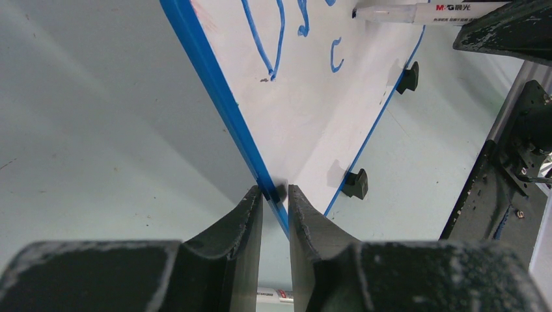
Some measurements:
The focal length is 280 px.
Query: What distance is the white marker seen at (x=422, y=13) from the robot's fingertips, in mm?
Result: Right now, the white marker seen at (x=422, y=13) is 118 mm from the gripper tips.
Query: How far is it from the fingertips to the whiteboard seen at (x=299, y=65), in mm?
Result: The gap from the gripper tips to the whiteboard seen at (x=299, y=65) is around 66 mm.
